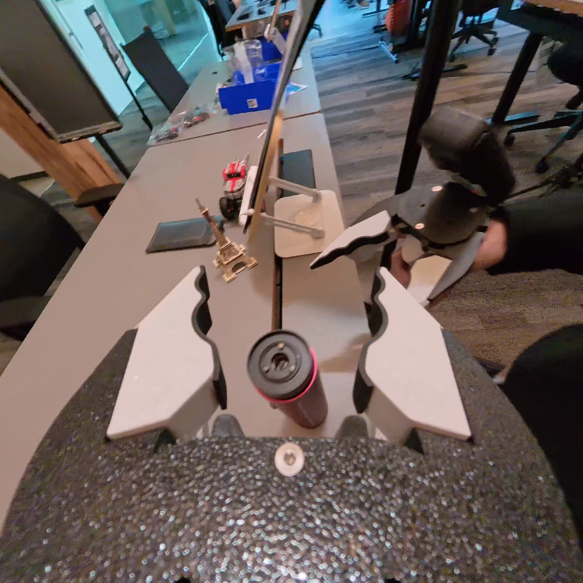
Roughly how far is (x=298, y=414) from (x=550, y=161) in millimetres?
2430

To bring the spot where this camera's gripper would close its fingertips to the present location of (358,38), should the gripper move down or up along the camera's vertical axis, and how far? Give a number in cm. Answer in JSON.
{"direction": "up", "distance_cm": 415.9}

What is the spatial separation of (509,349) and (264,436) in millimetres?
1173

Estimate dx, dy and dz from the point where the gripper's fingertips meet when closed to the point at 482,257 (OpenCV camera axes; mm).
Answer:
(189, -20, 89)

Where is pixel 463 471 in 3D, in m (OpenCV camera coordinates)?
(0.036, 0.038, 0.052)

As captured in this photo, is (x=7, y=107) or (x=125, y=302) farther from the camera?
(x=7, y=107)

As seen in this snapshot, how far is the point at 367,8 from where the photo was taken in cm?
499.5

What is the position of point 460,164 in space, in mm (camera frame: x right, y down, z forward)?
(113, -85, 164)

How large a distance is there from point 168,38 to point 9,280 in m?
6.013

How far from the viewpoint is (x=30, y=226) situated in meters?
0.868

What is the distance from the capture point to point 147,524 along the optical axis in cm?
4.1

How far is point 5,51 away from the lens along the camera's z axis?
2.096 ft

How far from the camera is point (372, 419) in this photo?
7.2 cm

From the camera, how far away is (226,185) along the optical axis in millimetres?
605

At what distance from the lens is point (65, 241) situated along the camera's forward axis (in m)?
0.966

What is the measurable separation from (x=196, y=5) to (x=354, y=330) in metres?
6.435

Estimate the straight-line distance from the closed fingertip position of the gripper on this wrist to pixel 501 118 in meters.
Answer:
2.782

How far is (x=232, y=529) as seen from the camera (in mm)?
41

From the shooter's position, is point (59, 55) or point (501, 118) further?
point (501, 118)

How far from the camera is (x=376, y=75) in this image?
3023 mm

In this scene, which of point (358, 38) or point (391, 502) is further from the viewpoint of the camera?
point (358, 38)

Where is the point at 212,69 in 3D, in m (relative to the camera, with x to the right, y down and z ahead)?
(-0.534, -1.495, 1.651)

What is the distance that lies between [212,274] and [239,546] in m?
0.568

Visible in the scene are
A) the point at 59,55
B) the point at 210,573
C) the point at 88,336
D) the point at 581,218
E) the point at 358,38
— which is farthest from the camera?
the point at 358,38

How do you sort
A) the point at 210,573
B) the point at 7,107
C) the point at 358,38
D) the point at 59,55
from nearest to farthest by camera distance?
the point at 210,573 → the point at 59,55 → the point at 7,107 → the point at 358,38

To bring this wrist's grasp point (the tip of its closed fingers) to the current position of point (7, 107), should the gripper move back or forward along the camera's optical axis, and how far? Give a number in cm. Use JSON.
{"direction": "forward", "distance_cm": 75.9}

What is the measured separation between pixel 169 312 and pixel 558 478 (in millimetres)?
341
